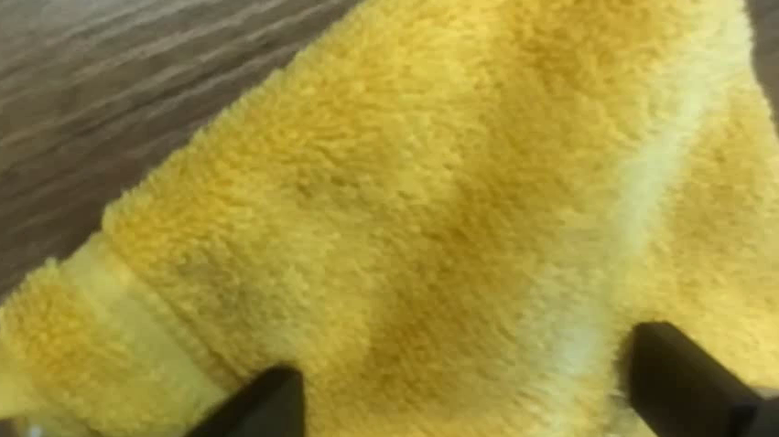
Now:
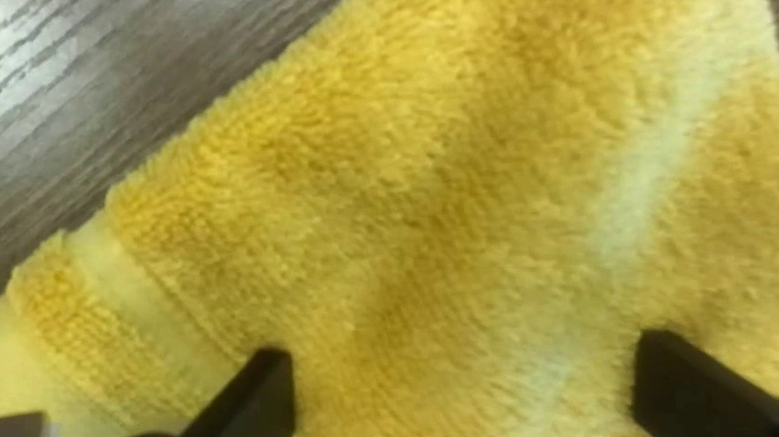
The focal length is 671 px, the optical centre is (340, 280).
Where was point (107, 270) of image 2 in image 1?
moved
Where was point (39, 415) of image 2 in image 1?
on the gripper
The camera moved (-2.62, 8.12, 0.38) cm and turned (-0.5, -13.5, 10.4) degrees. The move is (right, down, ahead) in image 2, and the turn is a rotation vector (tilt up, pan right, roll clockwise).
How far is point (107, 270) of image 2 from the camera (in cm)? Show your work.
In image 1: it moved, so can't triangulate
Estimated depth ~ 13.5 cm
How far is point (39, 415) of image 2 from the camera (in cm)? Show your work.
In image 1: it moves with the camera, so can't triangulate
Estimated depth ~ 10.7 cm
